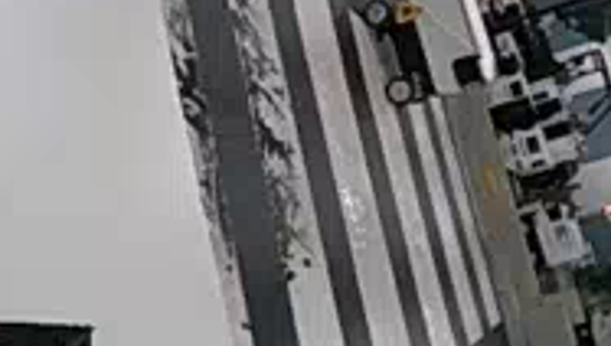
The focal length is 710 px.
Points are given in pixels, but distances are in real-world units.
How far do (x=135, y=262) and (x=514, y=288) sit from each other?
22.001 feet

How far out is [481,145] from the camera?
7.720 meters

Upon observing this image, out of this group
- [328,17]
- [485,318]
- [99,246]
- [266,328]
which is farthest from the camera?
[485,318]

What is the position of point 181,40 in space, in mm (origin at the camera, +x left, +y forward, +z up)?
(402, 2328, 435)

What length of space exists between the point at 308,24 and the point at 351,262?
123.7 cm

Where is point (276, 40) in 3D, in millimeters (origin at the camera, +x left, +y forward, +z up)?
(125, 3109, 584)

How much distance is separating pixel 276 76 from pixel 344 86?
0.925 meters

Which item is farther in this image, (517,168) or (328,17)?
(517,168)

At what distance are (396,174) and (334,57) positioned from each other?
0.921 metres

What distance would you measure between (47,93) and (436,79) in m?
4.174

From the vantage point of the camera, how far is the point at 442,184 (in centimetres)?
556.4

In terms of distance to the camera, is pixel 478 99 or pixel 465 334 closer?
pixel 465 334

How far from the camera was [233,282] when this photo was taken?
2223mm

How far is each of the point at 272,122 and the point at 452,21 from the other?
2.107m

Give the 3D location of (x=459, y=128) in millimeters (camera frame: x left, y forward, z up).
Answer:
(-1524, 6934, 440)

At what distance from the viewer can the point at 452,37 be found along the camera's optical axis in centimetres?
447.3

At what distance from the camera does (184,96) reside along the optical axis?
88.82 inches

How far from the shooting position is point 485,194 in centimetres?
721.8

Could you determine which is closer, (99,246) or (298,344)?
(99,246)

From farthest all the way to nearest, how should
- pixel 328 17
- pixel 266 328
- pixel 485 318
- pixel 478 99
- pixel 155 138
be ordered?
pixel 478 99 → pixel 485 318 → pixel 328 17 → pixel 266 328 → pixel 155 138

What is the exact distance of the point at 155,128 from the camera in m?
0.645

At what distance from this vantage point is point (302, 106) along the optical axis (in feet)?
10.440

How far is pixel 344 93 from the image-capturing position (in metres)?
3.831
